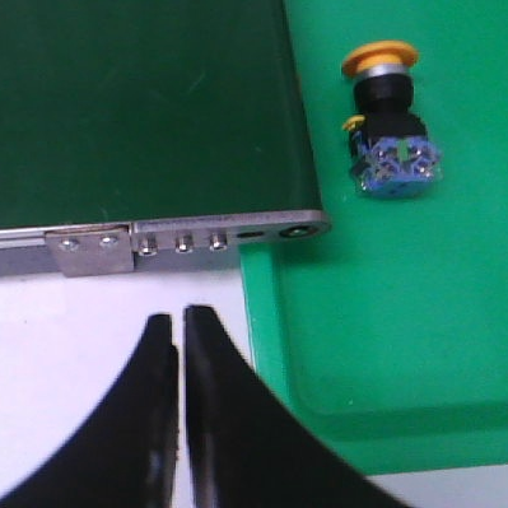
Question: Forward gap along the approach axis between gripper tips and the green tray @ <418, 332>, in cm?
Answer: ~15.9 cm

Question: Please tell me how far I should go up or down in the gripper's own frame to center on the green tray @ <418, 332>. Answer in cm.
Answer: 9.9 cm down

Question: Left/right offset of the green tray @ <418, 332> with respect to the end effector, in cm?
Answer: 11.1 cm right

